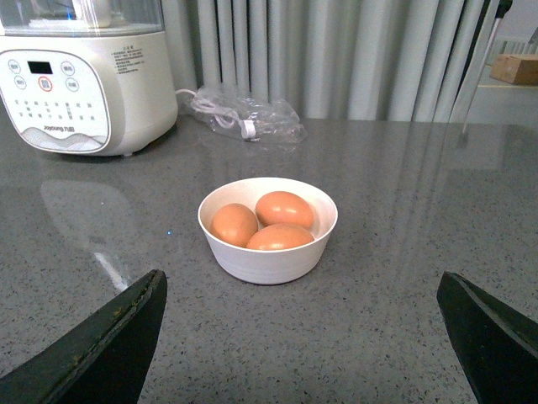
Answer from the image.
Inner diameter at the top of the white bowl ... 11 cm
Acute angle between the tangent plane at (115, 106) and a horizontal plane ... 88°
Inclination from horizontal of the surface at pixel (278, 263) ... 74°
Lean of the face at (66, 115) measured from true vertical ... 1°
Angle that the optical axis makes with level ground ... 30°
